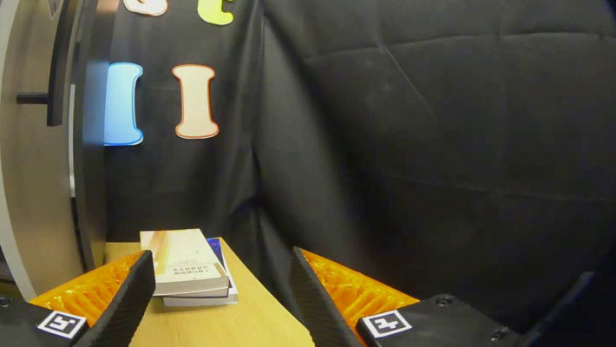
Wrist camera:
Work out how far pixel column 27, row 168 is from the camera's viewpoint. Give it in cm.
Approximately 13.6cm.
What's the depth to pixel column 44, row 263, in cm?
It's roughly 15.8cm from the lens.
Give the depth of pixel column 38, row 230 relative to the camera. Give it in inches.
Estimated at 6.1in.
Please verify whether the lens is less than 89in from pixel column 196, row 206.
yes
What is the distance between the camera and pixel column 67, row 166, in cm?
Maybe 28.7cm.
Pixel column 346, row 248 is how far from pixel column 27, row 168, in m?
I'd say 0.862m.
